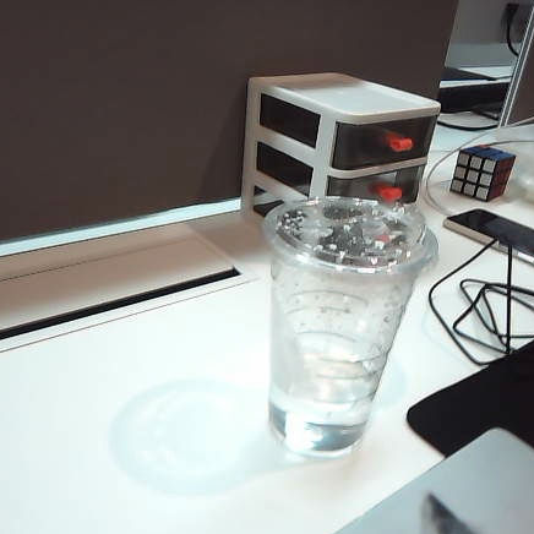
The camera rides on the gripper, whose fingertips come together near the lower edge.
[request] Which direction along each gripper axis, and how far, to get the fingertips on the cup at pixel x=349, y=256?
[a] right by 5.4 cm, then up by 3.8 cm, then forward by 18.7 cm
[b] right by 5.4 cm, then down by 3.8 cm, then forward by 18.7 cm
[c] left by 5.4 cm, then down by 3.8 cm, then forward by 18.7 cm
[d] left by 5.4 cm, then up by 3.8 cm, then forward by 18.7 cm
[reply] [b]
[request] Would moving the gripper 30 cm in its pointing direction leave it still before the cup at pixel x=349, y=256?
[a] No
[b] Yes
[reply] [a]
